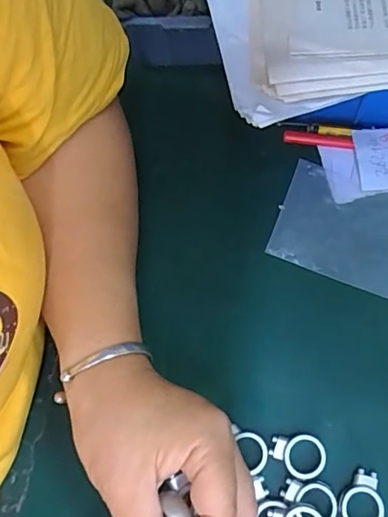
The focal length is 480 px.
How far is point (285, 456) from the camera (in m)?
0.297
